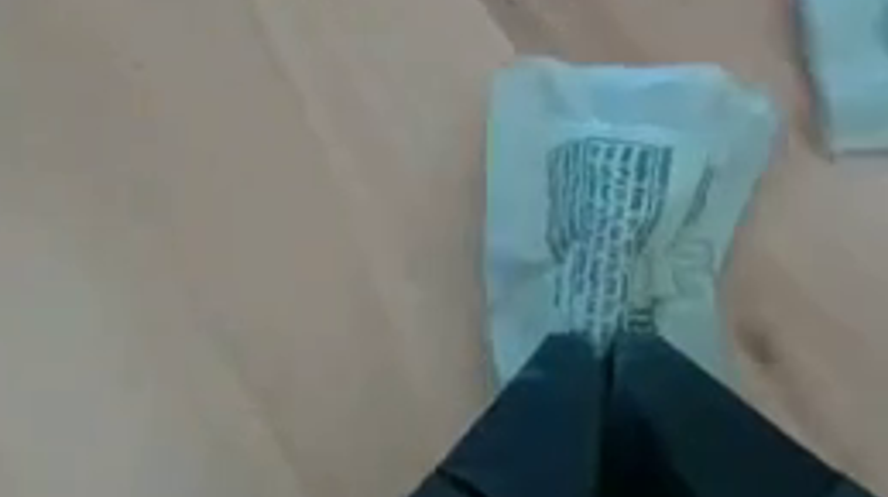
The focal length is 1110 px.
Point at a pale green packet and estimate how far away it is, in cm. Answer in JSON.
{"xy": [615, 200], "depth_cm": 11.7}
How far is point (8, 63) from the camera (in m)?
0.128
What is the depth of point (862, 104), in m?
0.143
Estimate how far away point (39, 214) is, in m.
0.121
